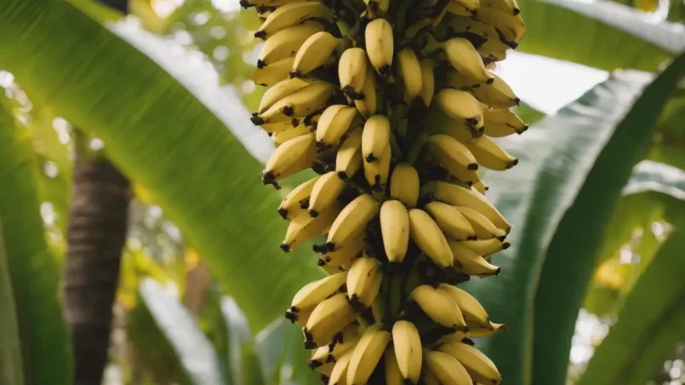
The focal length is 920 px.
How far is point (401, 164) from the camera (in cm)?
116.0
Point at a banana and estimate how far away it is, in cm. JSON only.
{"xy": [466, 201], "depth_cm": 119.0}
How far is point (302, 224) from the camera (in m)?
1.206
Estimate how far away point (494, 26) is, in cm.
123.8
